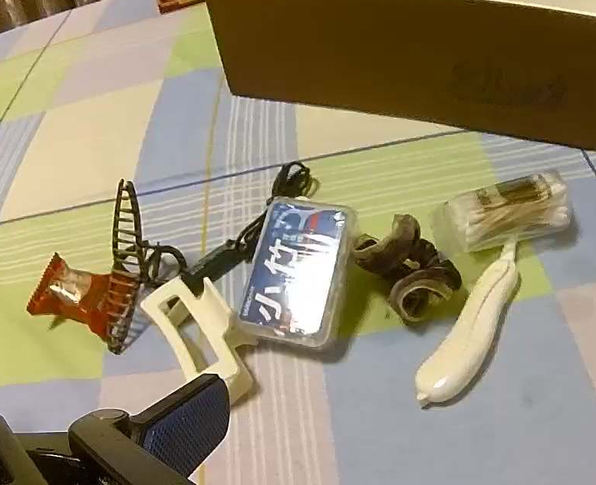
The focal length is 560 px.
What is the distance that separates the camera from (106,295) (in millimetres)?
376

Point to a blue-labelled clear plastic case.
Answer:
(299,279)

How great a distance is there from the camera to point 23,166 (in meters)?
0.536

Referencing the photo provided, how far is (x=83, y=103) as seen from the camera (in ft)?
1.927

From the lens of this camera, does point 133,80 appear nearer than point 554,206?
No

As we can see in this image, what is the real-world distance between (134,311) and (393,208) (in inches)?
7.67

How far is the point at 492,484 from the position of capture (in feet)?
0.861

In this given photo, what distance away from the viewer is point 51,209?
1.581ft

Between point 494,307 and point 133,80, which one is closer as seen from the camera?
point 494,307

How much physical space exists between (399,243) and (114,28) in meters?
0.564

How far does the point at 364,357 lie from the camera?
0.328m

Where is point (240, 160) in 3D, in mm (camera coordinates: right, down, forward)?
(-49, -67, 472)

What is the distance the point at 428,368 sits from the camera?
0.987 feet

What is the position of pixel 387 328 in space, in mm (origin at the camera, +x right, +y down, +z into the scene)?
(53, 51, 338)

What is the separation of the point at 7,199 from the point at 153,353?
10.41 inches

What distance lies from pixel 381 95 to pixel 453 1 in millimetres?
114

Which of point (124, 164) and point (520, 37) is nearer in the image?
point (520, 37)

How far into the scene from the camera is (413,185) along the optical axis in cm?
41.5
